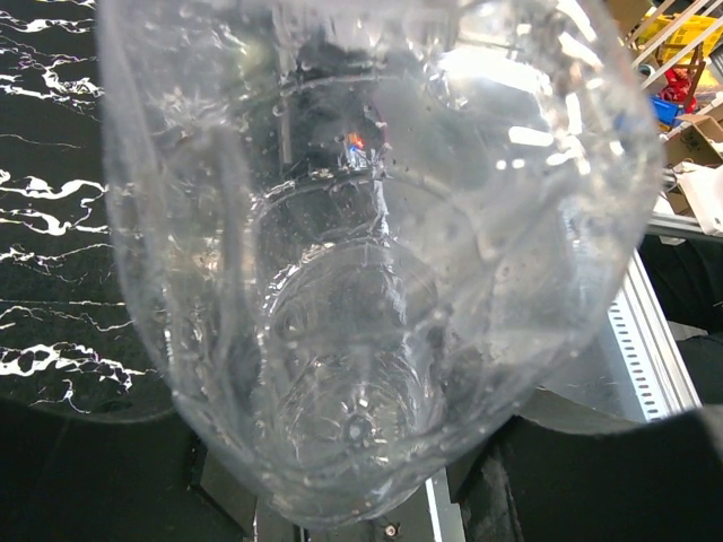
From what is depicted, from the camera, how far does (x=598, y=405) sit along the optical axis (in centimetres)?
56.1

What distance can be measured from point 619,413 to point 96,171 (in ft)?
2.237

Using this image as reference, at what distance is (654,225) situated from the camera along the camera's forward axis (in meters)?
0.761

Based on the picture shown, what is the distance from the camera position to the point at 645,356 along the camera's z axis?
0.627 metres

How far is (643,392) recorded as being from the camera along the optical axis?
595 millimetres

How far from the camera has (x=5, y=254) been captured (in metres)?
0.382

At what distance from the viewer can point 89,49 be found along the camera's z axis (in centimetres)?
50.7

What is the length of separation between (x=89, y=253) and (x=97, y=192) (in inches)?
2.73

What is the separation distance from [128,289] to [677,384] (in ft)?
2.360

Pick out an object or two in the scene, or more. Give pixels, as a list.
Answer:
- bottle (373, 283)

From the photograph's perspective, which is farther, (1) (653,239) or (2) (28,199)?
(1) (653,239)

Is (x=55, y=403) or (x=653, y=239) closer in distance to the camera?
(x=55, y=403)

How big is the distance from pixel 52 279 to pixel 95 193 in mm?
98

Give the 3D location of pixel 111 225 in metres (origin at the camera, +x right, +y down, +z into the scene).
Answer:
(-0.245, -0.049, 0.425)

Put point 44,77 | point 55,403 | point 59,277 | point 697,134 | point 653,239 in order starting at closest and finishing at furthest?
point 55,403
point 59,277
point 44,77
point 653,239
point 697,134

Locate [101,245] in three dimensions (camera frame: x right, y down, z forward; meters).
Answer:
(-0.250, -0.028, 0.417)

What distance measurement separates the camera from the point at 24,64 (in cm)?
46.8

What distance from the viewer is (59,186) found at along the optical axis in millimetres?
426
